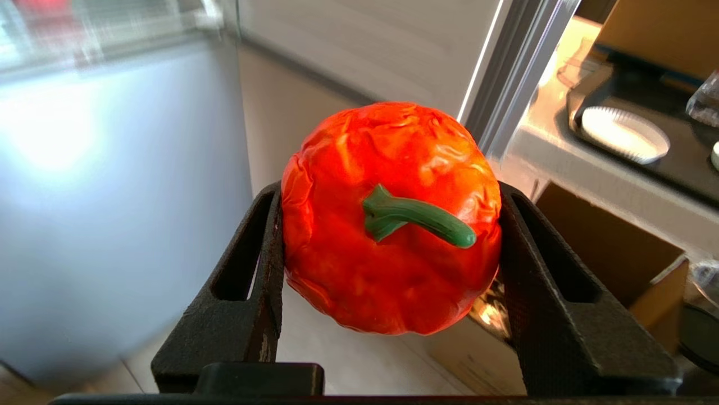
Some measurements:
Compute the depth difference, the spot at pixel (x=194, y=40) minus the spot at pixel (x=392, y=259). (Unit: centimetres)
48.5 cm

Compute the depth difference, the spot at pixel (x=297, y=64) minus the spot at pixel (x=364, y=183). (Unit: centimetres)
46.5 cm

Say the depth of the bumpy orange-red tangerine @ (x=388, y=265). (Unit: centimetres)
9.5 cm

I want to know how far the bumpy orange-red tangerine @ (x=388, y=265) is from the spot at pixel (x=364, y=183). (Unit: centimetres)
2.2 cm

How far from the camera would you say the spot at pixel (x=487, y=219) is? (Unit: centimetres)
9.7 cm

Measure how far the spot at pixel (x=392, y=259) and the spot at pixel (x=297, y=64) are from each other. (Unit: centimetres)
53.0 cm

